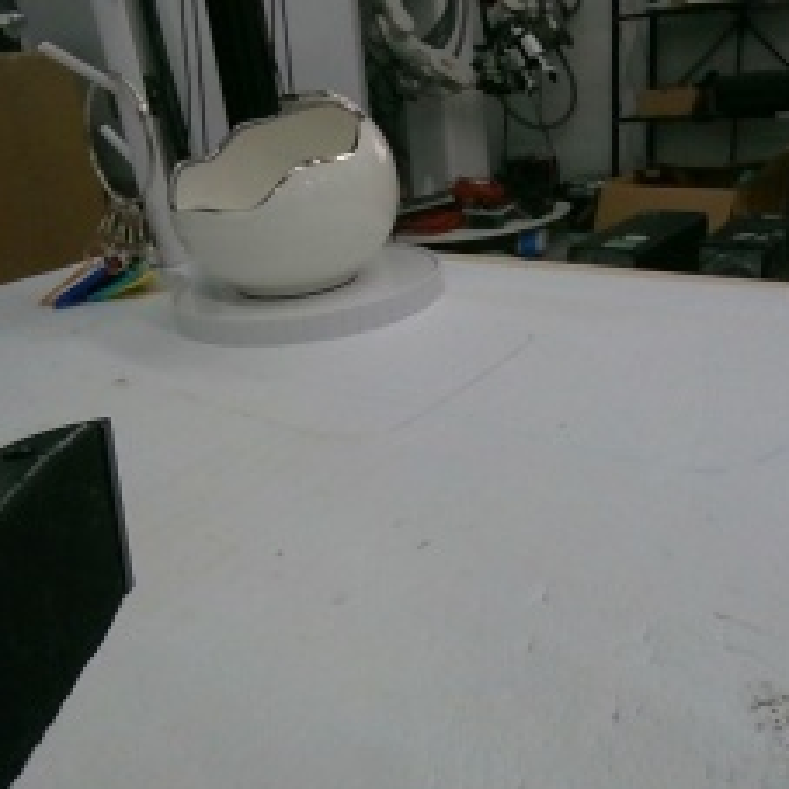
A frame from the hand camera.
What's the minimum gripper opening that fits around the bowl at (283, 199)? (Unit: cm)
~12.8 cm
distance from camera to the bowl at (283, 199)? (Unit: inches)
~15.4 in
